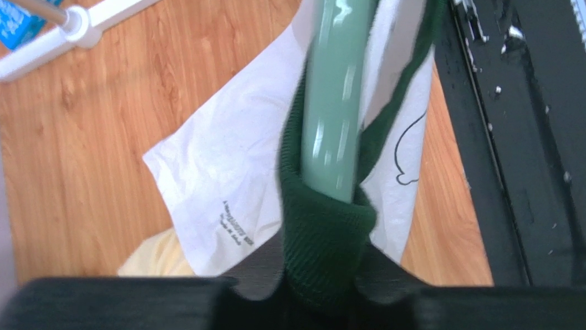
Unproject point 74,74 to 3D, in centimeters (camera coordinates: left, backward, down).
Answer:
(35.1, -60.7, -14.5)

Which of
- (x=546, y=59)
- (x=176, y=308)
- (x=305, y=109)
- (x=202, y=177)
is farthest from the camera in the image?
(x=202, y=177)

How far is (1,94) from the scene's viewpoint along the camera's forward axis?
656 mm

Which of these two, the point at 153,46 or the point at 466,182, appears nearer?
the point at 466,182

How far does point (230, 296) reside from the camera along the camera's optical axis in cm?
4.3

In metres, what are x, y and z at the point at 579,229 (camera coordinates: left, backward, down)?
(-0.309, -0.359, 0.070)

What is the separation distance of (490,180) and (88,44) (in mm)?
618

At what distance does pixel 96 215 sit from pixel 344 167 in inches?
22.89

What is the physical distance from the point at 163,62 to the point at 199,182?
7.66 inches

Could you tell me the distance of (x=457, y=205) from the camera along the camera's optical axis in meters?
0.406

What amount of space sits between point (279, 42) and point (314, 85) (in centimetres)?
42.6

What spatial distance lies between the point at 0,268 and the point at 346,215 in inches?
28.31

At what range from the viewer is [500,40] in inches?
15.78

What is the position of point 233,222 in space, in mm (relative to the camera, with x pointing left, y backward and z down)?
(73, -457, 72)

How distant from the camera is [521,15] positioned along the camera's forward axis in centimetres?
39.4

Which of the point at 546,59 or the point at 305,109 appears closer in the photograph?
the point at 305,109

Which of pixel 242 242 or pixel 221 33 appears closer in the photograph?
pixel 242 242

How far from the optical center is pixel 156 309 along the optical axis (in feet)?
0.110

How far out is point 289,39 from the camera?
485 millimetres

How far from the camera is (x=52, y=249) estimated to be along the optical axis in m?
0.596

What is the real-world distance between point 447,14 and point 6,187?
73.4 centimetres

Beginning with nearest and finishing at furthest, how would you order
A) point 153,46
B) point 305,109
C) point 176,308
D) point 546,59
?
1. point 176,308
2. point 305,109
3. point 546,59
4. point 153,46

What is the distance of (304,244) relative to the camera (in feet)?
0.276
